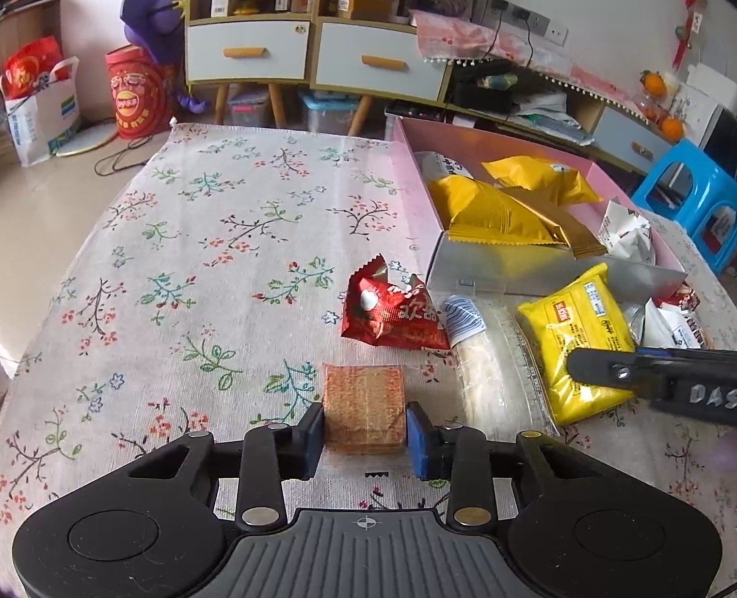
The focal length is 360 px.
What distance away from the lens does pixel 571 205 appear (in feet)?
1.145

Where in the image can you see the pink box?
(628,203)

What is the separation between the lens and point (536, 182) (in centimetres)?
29.5

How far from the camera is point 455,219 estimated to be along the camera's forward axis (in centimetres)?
20.0

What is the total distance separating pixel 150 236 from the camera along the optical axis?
0.763 feet

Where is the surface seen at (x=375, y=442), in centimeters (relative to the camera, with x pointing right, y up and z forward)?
(0.3, -5.4, 12.9)

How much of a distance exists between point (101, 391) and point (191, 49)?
42.38 inches

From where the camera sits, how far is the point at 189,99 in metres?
0.966

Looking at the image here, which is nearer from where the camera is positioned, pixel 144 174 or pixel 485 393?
pixel 485 393

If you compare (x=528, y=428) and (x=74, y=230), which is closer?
(x=528, y=428)

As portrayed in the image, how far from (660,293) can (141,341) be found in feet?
1.302

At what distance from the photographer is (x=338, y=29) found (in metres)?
0.789

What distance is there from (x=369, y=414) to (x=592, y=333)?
132mm

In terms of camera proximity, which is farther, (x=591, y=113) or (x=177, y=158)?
(x=591, y=113)

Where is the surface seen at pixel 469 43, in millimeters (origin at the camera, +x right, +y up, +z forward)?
(282, 731, 814)

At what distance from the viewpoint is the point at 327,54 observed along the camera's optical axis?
0.848m

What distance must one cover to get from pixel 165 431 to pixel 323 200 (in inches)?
8.17

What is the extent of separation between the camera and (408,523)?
58 mm
